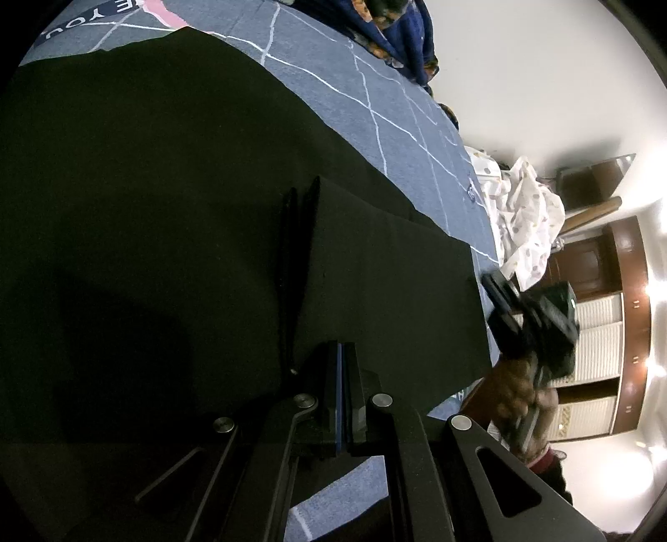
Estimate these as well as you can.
**Report the depth value at point (333, 335).**
118 mm.

**Report the depth value at point (473, 364).**
238 mm.

**Report the depth value at point (422, 232).**
205 mm.

**Report the depth value at point (282, 89).**
107 mm.

**Report the depth value at point (193, 454).**
48 mm.

**Report the depth value at point (382, 471).**
134 mm.

**How far apart are point (166, 264) and point (422, 232) in real space, point to point?**
190 mm.

